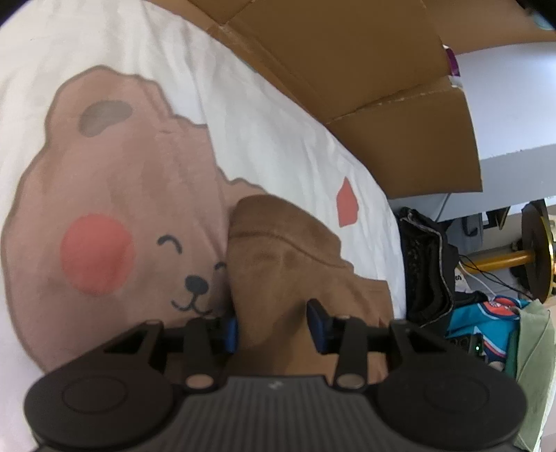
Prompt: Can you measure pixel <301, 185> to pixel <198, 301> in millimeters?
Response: 158

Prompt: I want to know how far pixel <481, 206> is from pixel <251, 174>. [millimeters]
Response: 603

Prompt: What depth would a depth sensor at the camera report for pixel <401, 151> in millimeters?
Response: 371

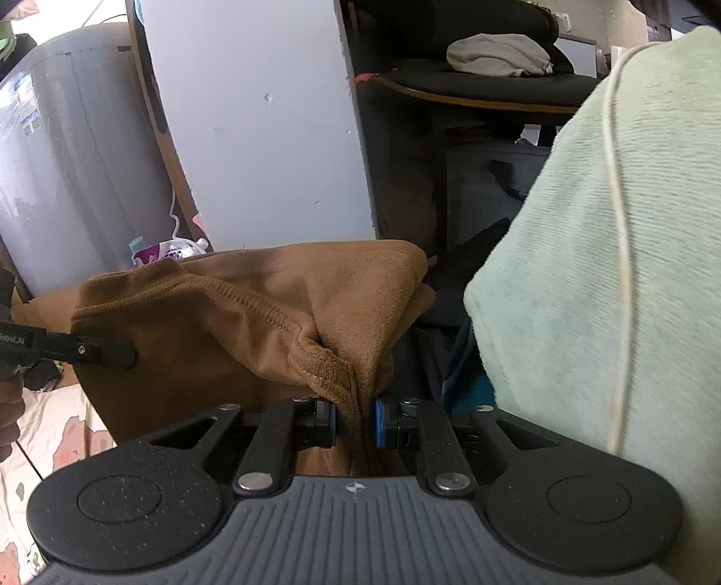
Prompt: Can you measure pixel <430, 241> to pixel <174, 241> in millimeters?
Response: 518

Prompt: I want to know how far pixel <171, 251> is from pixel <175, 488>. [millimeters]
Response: 593

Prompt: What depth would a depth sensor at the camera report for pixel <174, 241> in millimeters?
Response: 545

